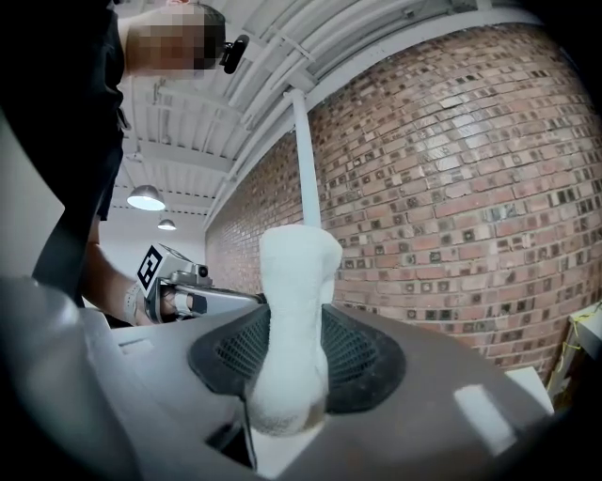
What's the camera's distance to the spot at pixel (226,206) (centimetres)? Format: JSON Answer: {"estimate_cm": 253.4}
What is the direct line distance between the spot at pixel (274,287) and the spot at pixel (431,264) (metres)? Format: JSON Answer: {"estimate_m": 0.668}
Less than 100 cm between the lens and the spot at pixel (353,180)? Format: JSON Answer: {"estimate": true}
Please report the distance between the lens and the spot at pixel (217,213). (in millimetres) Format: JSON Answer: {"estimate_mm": 2998}
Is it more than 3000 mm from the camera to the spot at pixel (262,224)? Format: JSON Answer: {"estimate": false}
